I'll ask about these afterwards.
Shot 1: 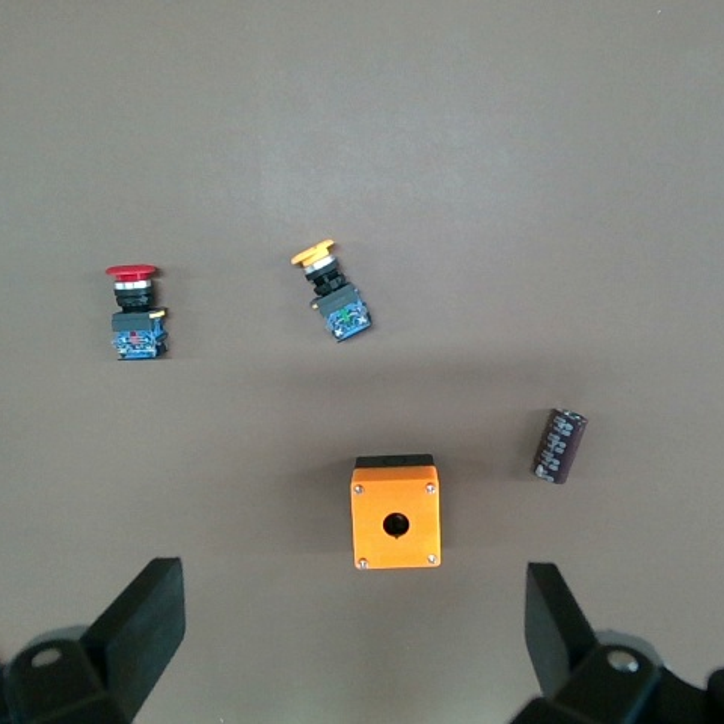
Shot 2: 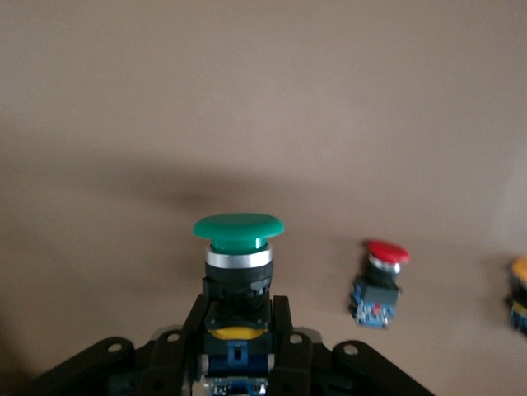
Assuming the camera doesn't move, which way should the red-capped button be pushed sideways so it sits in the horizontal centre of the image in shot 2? Left
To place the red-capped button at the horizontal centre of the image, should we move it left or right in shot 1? Right
